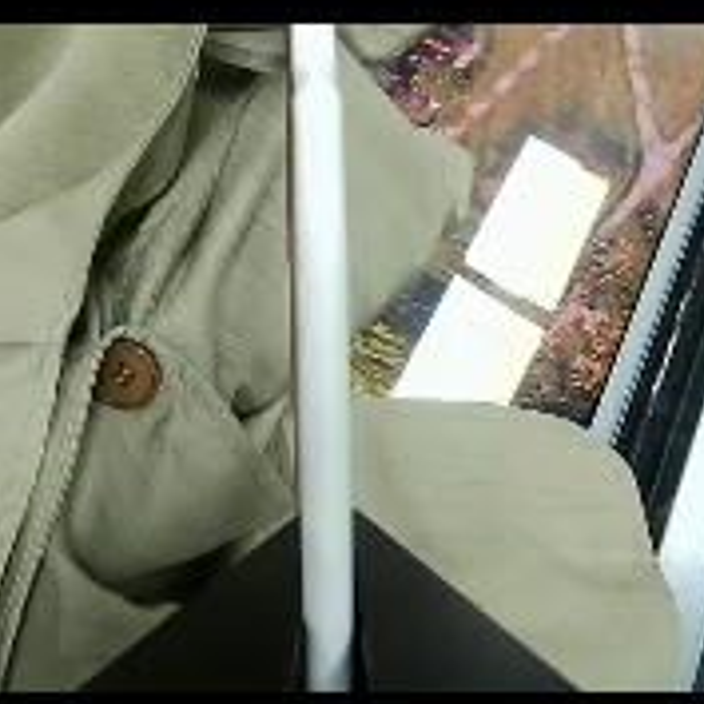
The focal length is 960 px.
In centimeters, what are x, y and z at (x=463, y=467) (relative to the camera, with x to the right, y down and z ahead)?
(4.0, 4.2, 34.8)

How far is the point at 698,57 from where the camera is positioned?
0.424 metres

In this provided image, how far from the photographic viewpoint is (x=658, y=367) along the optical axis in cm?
37.3

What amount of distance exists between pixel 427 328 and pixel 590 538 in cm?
9.6

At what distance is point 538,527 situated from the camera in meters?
0.345

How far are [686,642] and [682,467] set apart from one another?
0.063m

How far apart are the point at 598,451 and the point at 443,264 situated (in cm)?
9.1

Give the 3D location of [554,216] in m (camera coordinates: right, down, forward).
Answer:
(0.080, -0.054, 0.385)

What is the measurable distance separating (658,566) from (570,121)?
0.180 metres

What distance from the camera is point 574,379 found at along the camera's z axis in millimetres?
368

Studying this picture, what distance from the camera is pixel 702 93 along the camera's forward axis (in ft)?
1.374

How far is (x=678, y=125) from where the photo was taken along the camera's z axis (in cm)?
41.0

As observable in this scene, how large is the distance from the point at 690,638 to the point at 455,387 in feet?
0.402

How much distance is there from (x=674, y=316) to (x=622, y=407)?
0.145ft

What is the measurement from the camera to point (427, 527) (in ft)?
1.105

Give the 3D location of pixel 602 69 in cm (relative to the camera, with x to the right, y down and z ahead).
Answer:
(10.5, -11.9, 40.8)

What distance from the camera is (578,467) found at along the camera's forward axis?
1.172 feet

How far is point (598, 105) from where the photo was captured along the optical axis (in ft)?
1.322
